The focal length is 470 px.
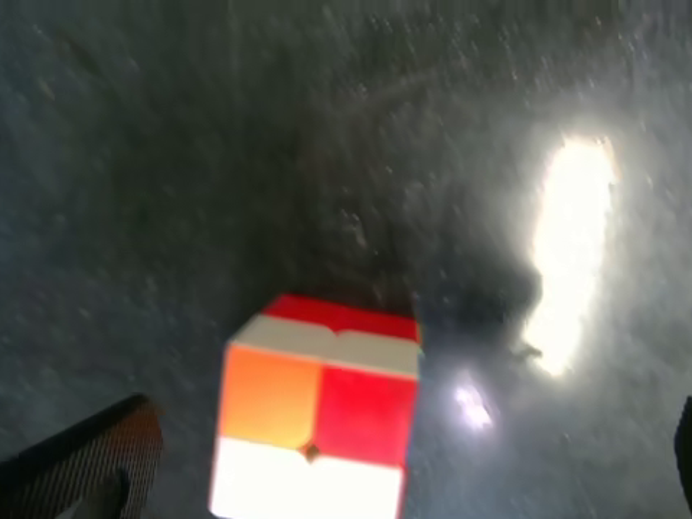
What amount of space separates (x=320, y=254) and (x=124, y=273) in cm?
7.2

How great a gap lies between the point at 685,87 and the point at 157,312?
0.636 ft

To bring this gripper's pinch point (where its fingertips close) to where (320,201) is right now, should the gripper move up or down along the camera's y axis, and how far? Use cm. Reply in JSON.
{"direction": "up", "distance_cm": 5.1}

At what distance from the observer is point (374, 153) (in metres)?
0.158

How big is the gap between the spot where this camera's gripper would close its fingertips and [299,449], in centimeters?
3.9

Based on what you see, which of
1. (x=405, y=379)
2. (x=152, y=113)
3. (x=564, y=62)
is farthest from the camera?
(x=152, y=113)

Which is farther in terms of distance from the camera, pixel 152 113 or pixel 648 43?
pixel 152 113

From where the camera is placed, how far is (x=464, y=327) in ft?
0.535

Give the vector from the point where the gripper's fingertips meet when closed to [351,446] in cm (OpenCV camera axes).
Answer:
(-0.7, 1.8, 2.5)

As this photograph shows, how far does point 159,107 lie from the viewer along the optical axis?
165mm

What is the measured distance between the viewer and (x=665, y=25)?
139 millimetres

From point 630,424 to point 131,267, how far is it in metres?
0.161

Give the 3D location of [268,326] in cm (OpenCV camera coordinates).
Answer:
(-2.2, 2.0, 14.1)

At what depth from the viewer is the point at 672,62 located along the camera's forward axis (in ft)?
0.461

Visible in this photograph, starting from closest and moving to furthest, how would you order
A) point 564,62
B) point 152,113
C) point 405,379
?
point 405,379 < point 564,62 < point 152,113

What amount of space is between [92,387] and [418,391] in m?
0.123

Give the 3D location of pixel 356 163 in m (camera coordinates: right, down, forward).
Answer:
(0.004, -0.032, 0.159)

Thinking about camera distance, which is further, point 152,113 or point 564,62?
point 152,113

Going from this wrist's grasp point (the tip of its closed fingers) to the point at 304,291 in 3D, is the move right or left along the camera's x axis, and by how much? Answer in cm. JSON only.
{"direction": "left", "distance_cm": 2.3}

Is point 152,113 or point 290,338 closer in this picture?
point 290,338

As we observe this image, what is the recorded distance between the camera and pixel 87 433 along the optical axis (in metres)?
0.086

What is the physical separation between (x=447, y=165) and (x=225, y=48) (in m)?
0.082

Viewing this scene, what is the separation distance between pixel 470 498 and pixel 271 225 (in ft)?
0.409

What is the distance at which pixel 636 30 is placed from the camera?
0.140m

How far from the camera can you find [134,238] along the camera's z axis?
0.173 meters

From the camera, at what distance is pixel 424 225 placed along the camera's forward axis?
0.522 ft

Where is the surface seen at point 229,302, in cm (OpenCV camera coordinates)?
(-4.1, 1.5, 17.2)
